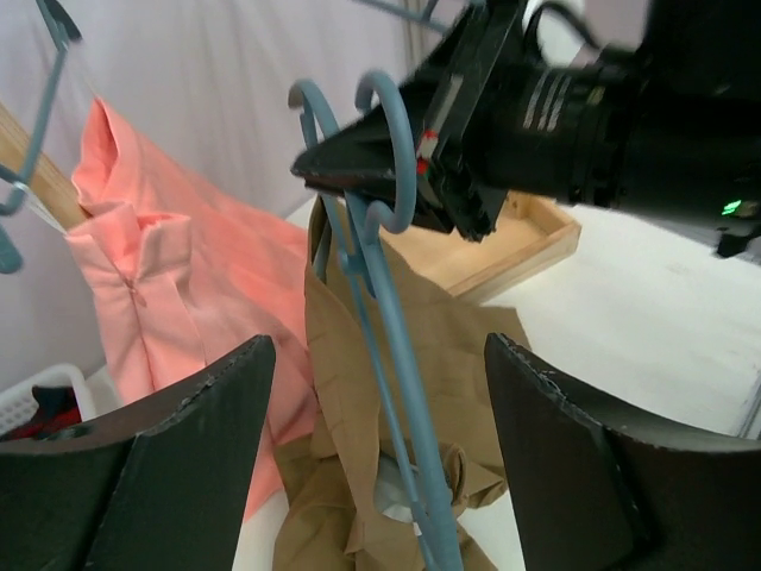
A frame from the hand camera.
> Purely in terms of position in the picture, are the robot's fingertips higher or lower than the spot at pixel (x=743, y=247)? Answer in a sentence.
The robot's fingertips are lower in the picture.
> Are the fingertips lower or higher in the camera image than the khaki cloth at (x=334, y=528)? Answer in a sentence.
The fingertips are higher in the camera image.
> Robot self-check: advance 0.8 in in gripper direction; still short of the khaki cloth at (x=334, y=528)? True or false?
True.
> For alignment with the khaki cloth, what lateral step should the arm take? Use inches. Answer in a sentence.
To line the gripper up with the khaki cloth, it needs to move 2.0 in left.
